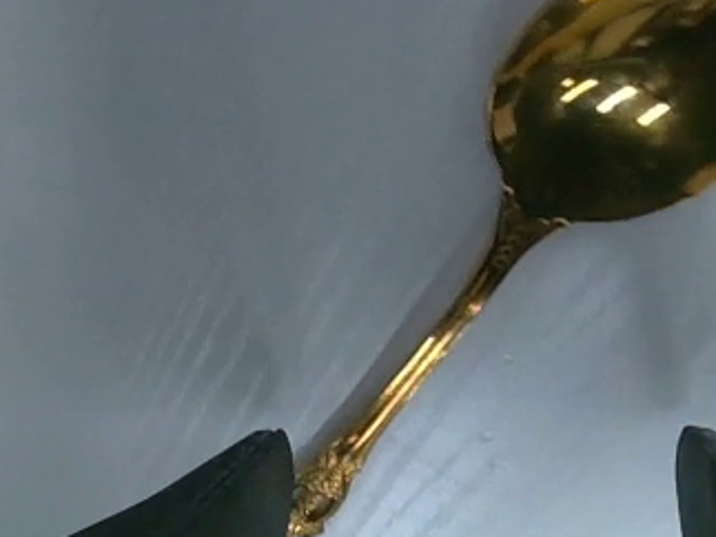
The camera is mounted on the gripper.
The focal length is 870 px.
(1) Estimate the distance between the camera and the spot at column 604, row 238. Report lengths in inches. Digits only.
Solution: 5.1
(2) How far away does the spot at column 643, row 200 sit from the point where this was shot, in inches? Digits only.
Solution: 4.6
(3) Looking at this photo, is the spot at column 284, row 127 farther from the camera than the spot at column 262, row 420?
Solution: no
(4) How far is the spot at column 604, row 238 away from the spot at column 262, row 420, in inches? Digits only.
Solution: 2.8
